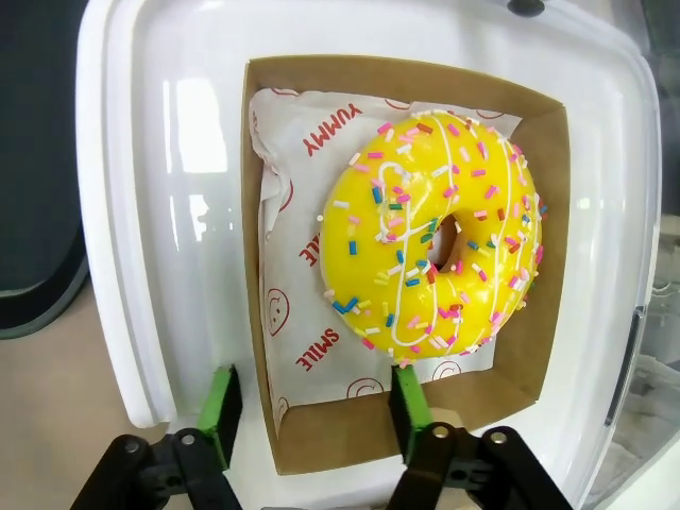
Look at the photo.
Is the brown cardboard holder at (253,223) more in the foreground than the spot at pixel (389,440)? yes
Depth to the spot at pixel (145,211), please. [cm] 11.5 cm
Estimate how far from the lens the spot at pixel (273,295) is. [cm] 14.3 cm
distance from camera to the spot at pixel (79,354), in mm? 131 mm
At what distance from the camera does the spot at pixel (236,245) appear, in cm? 13.7 cm
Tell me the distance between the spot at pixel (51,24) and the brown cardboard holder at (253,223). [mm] 121 mm
